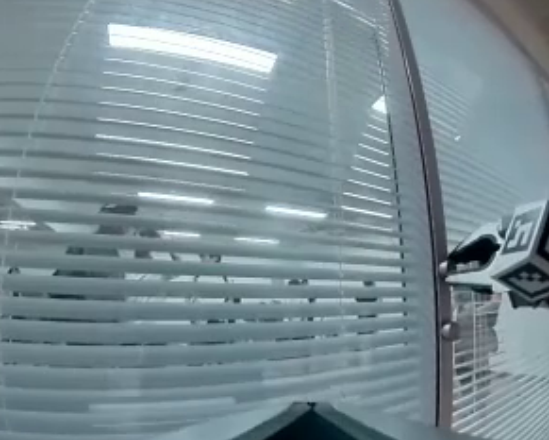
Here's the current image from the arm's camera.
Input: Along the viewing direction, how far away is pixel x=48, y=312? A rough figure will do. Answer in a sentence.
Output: The estimated depth of pixel x=48, y=312 from the camera is 218 mm.
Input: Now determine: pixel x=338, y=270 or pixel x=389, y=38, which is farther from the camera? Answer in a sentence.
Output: For pixel x=338, y=270 versus pixel x=389, y=38, the deeper object is pixel x=389, y=38.
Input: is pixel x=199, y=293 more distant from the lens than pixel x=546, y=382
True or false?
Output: False
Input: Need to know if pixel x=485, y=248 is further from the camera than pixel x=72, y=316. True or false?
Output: True
